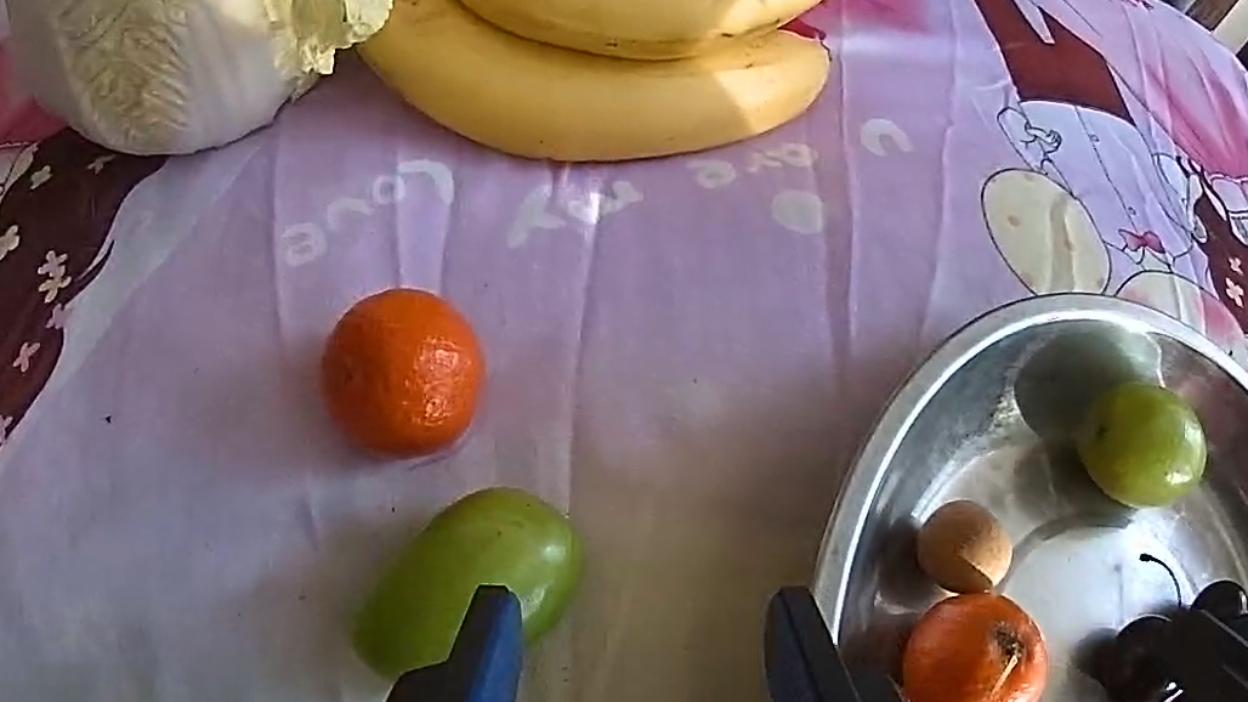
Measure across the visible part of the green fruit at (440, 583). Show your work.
True size ≈ 4.8 cm
Endpoints: (366, 603), (579, 547)
Size in the image = √((579 - 366)² + (603 - 547)²) = 220 px
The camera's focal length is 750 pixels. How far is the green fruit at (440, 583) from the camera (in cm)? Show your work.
Depth = focal length × true size / size in the image = 750 × 4.8 / 220 = 16.4 cm
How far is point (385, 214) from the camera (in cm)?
20.3
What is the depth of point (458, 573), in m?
0.147
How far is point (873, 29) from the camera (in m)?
0.276
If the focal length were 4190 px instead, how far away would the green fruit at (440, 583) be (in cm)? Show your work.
Depth = focal length × true size / size in the image = 4190 × 4.8 / 220 = 91.4 cm
